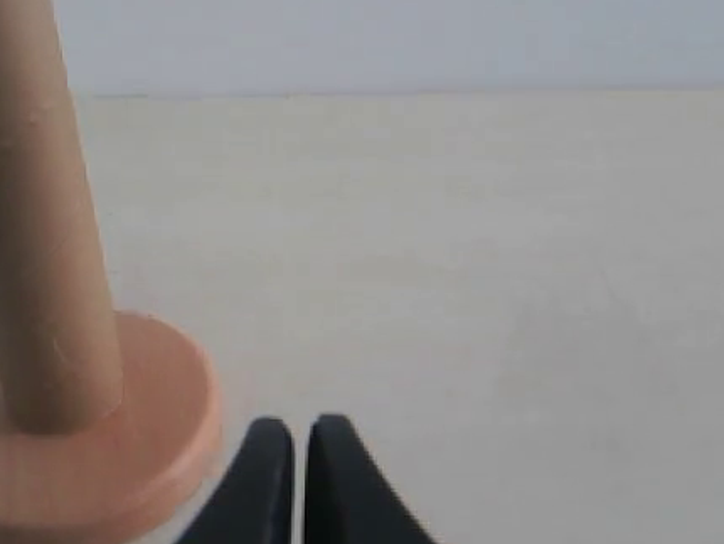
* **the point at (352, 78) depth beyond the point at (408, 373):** 9.9 in
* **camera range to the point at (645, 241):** 19.6 in
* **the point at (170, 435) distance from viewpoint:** 13.4 in
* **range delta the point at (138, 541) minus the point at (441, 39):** -12.5 in
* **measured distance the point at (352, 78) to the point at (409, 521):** 23.4 in
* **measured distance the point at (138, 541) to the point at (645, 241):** 13.0 in
